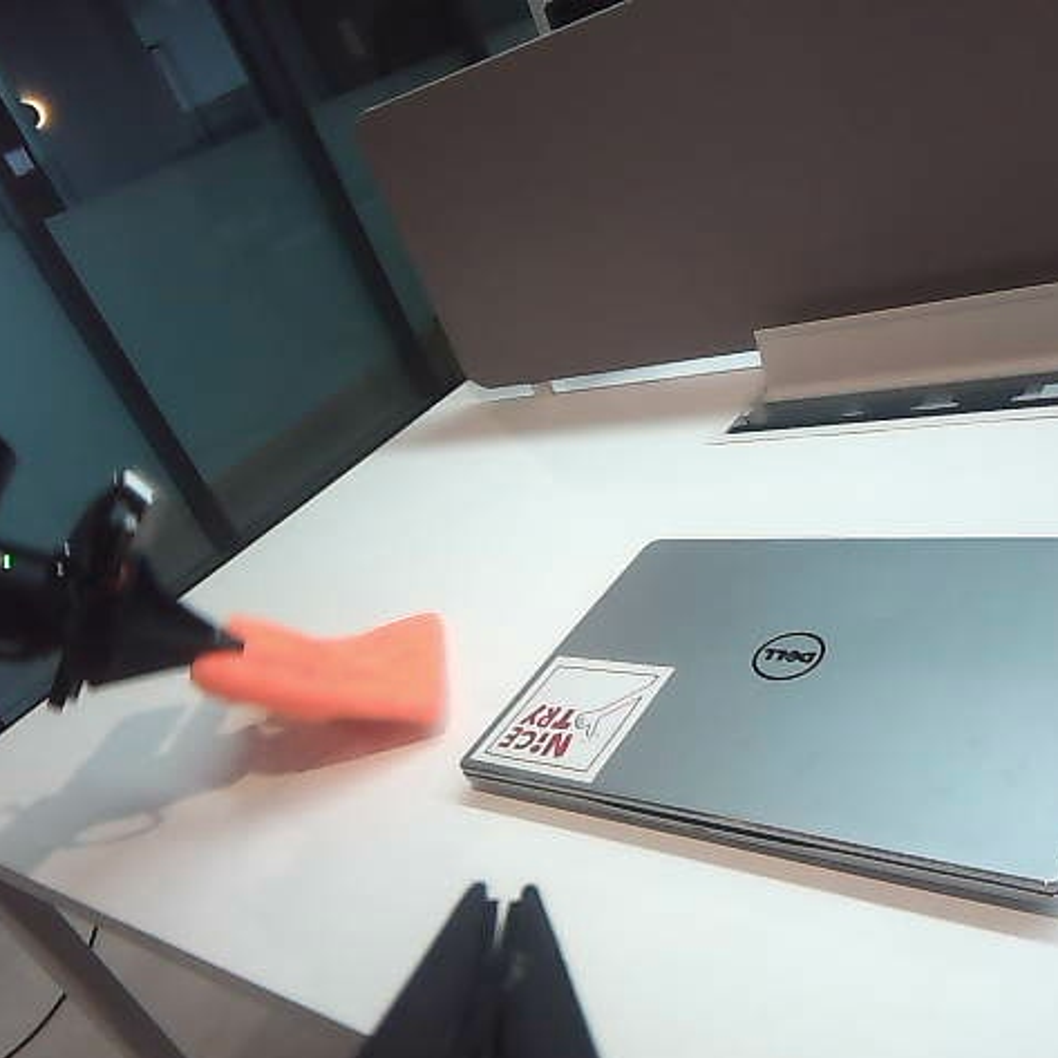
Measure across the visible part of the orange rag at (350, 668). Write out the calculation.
True span ≈ 15.6 cm
Edge pixels: (191, 668), (444, 668)
Apparent span = 444 − 191 = 253 px
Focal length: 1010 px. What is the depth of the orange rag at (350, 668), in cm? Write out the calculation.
Distance = focal length × true span ÷ apparent span = 1010 × 15.6 ÷ 253 = 62.3 cm
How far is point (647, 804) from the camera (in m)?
0.495
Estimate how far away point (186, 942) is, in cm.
56.3
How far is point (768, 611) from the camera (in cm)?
59.2
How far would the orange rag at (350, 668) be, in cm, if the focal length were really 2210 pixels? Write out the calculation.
Distance = focal length × true span ÷ apparent span = 2210 × 15.6 ÷ 253 = 136.3 cm
